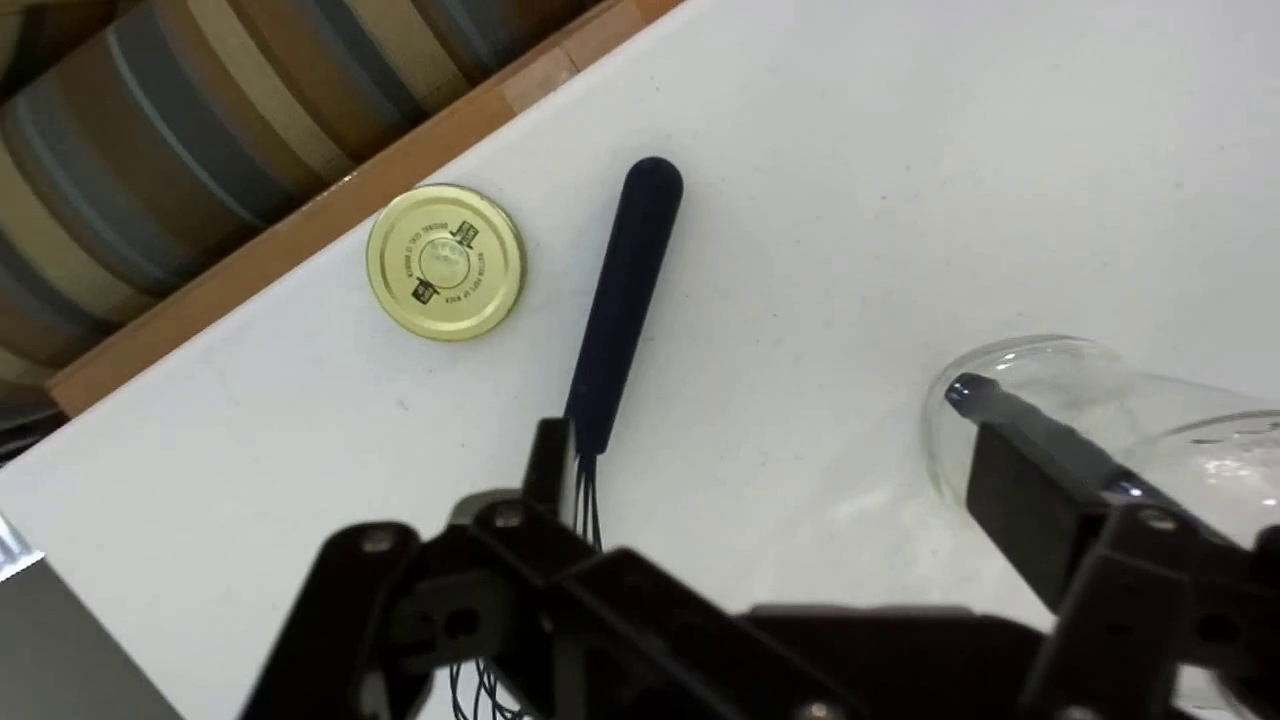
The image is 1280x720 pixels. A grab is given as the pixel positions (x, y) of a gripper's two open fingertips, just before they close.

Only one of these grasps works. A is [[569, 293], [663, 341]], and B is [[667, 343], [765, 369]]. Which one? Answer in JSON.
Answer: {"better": "A", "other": "misses"}

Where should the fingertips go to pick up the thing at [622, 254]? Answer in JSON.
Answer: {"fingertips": [[570, 290], [670, 318]]}

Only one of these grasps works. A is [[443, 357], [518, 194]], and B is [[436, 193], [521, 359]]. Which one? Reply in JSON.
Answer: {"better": "A", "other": "slips"}

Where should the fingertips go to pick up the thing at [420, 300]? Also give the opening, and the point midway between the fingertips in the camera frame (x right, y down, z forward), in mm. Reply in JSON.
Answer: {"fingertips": [[350, 234], [548, 283]], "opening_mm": 87, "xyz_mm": [-82, -45, 317]}

